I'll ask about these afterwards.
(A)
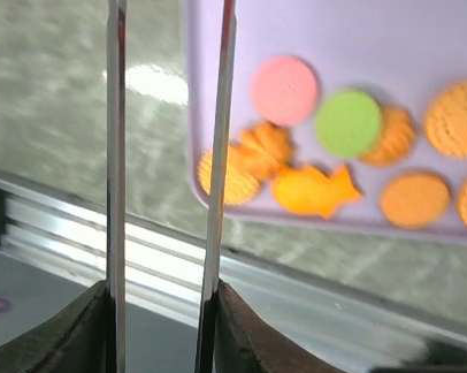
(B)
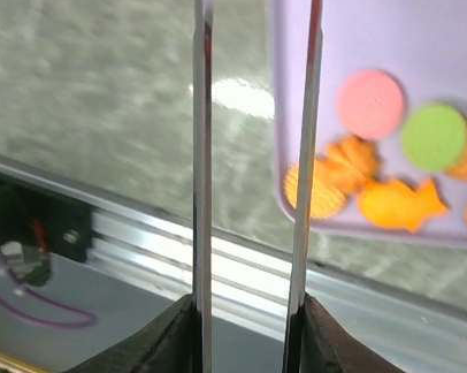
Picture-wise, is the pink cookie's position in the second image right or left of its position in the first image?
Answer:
Right
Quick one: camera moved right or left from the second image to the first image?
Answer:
Right
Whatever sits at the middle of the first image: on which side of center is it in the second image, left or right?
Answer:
Right
